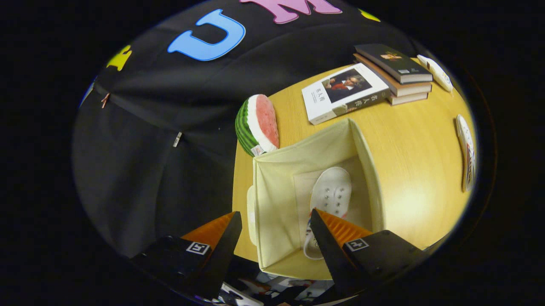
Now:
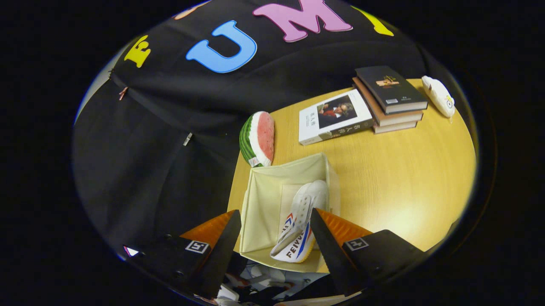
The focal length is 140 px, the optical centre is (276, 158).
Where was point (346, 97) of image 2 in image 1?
[353, 70]
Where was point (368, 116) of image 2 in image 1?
[385, 86]
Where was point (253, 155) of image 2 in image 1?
[255, 143]
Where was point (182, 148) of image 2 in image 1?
[172, 150]
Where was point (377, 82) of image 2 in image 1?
[382, 56]
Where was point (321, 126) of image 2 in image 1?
[332, 100]
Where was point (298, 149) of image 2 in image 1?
[308, 130]
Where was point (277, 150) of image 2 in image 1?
[282, 135]
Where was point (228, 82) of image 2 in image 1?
[216, 69]
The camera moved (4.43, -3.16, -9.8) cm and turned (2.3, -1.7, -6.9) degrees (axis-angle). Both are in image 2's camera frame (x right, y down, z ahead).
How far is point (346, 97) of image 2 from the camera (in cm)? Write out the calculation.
In image 1: (353, 70)
Lens distortion: too large to triangulate
Depth ≈ 42.0 cm
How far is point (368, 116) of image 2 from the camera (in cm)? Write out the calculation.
In image 1: (385, 86)
Lens distortion: too large to triangulate
Depth ≈ 32.9 cm
